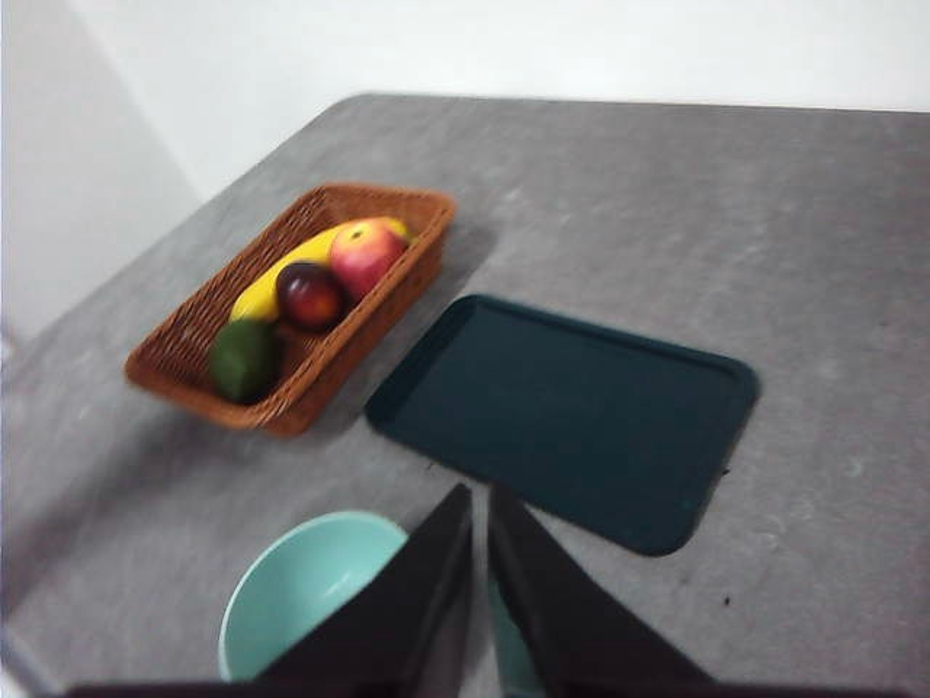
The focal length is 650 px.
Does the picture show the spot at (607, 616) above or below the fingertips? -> Below
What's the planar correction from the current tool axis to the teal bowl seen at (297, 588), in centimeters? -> Left: 11 cm / down: 22 cm
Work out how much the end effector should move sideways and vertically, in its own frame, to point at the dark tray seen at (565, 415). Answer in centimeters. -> Right: 7 cm / down: 15 cm
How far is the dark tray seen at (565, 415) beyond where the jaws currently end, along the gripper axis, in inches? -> 13 in
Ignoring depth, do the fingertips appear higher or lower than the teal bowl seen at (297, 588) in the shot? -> Higher
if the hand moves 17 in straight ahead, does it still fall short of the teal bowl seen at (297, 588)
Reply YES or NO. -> NO
